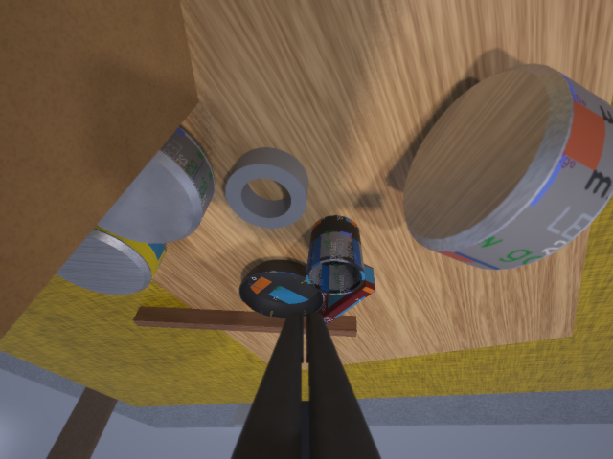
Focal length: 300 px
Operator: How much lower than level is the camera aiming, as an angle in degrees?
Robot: 45 deg
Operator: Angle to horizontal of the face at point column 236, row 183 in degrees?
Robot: 0 deg
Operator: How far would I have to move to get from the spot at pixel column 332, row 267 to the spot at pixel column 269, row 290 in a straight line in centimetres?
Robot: 8.4 centimetres
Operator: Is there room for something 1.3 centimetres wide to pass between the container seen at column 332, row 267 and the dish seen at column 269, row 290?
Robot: yes
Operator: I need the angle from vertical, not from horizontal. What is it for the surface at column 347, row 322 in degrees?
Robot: 0 deg
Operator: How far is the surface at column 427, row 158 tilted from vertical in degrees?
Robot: 0 deg
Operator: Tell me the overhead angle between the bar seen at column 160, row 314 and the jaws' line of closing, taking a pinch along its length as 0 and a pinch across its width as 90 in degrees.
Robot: 2 deg
